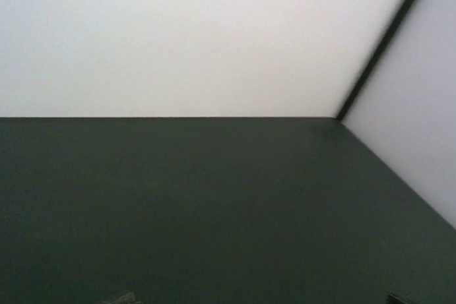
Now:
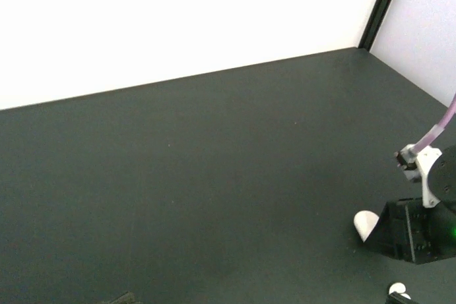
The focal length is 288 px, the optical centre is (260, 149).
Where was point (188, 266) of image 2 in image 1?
out of view
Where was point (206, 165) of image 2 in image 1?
[188, 211]
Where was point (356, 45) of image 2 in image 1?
[333, 116]
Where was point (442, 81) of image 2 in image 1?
[403, 161]
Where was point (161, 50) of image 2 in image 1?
[156, 88]
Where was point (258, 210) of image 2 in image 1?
[237, 266]
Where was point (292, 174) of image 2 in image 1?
[272, 231]
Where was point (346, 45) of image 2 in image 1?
[323, 114]
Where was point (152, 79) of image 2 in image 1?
[139, 114]
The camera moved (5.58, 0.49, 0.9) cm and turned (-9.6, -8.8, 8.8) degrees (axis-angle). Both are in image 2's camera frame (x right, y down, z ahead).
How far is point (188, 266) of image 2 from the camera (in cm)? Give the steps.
In image 1: out of view, so can't triangulate
Estimated depth: about 36.0 cm
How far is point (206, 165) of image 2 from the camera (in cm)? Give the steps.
In image 1: (188, 211)
Lens distortion: small
Without the rotation = (188, 211) rotated by (9.6, 8.8, -8.8) degrees = (241, 167)
Disparity in x = 241 - 206 = 35 px
Pixels from centre = 241 - 260 = -19 px
Depth = (focal length * move right - pixels from centre * move ahead) / disparity = (288 * 5.58 - (-19) * 0.9) / 35 = (1607.04 - (-17.1)) / 35 = 1624.14 / 35 = 46.4 cm
